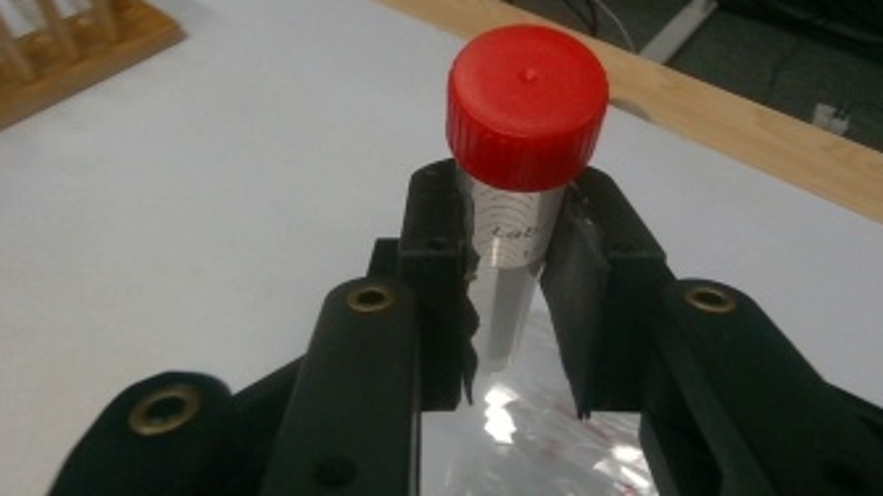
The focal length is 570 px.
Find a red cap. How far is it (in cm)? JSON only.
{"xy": [525, 88], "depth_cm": 7.3}
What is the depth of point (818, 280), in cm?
30.3
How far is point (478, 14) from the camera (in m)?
0.503
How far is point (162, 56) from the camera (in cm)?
41.6
